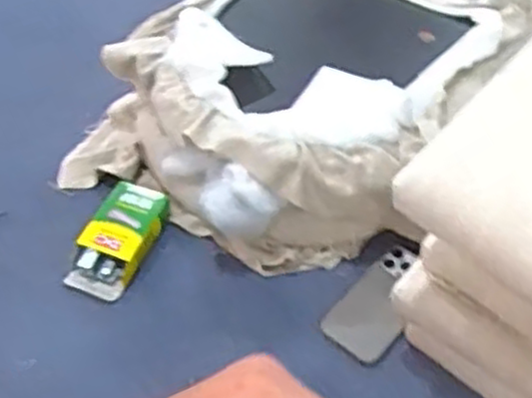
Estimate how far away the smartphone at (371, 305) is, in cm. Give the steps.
Edge pixels: (415, 253), (338, 347)
Actual size across the line of sight ≈ 14.7 cm
Size in pixels = √((415 - 338)² + (347 - 253)²) = 122 px
Focal length ≈ 760 px
Distance from the camera = focal length · actual size / size in pixels = 760 · 14.7 / 122 = 91.6 cm
